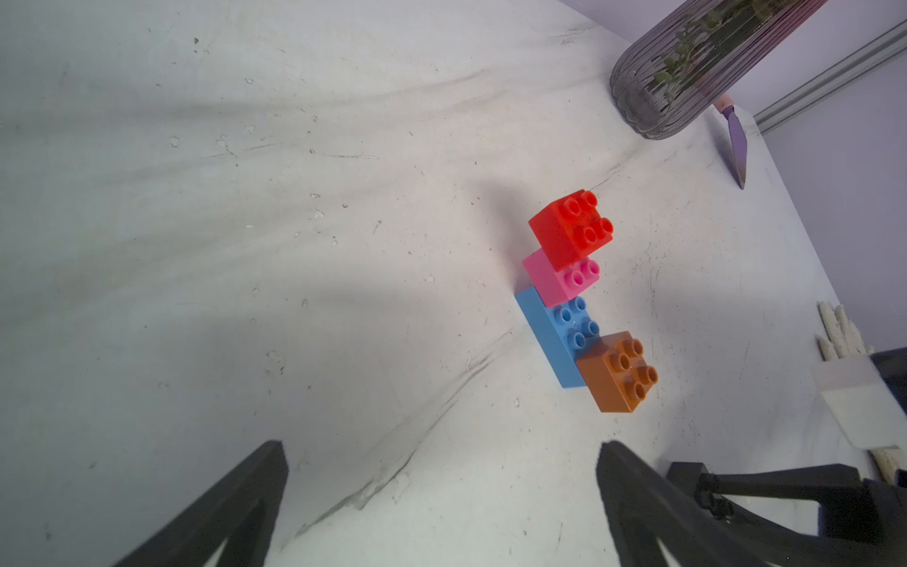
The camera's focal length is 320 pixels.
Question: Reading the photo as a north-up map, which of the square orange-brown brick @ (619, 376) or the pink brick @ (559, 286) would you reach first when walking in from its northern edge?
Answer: the pink brick

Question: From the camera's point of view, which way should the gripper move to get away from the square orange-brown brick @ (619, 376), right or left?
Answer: left

